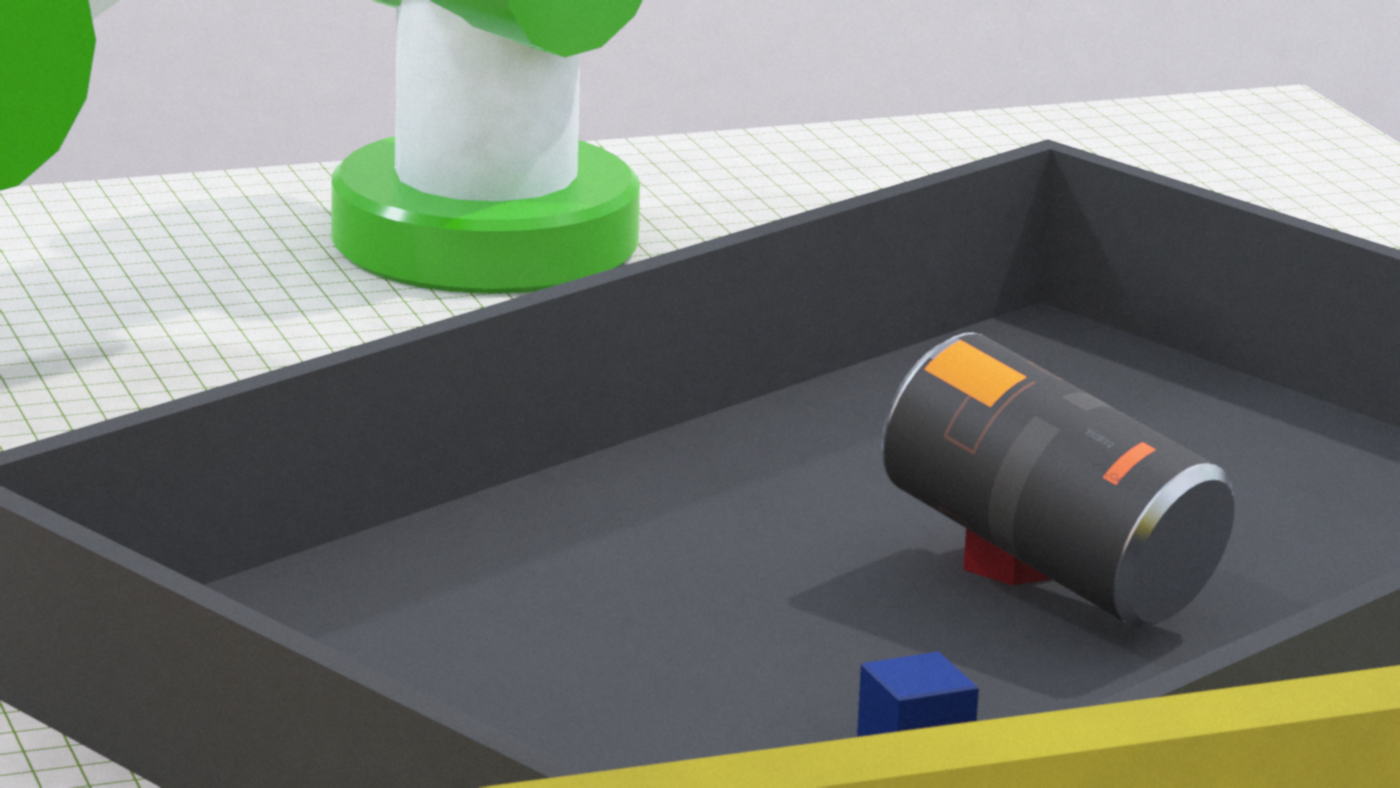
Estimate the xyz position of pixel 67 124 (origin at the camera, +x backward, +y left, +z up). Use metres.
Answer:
(-1.686, 0.255, 0.109)

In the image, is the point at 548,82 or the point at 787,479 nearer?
the point at 787,479

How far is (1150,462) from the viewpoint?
4.926 feet

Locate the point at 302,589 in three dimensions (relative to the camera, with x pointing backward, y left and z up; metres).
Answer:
(-1.553, 0.148, -0.073)

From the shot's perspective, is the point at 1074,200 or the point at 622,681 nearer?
the point at 622,681

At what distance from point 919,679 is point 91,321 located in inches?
20.94

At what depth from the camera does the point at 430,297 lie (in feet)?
6.10

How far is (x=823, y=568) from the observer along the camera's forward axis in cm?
158.9

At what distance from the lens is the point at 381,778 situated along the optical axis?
131.6 centimetres

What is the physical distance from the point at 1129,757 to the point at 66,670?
600 mm

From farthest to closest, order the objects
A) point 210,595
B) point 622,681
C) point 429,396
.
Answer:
point 429,396 > point 622,681 > point 210,595

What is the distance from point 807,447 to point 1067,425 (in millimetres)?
204

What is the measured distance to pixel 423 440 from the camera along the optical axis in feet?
5.30

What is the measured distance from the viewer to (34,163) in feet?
5.50

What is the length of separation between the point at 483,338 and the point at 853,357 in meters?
0.22

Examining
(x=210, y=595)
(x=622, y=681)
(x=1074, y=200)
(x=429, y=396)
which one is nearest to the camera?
(x=210, y=595)

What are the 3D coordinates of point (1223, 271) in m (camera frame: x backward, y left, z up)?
(-1.794, -0.225, 0.053)

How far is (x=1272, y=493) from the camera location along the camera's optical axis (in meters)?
1.67

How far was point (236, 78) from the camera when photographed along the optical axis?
430.5cm

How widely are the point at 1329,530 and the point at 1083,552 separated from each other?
0.578ft

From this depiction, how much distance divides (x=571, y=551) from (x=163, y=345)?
0.28m

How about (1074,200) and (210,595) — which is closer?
(210,595)

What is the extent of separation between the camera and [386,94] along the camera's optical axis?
171.03 inches
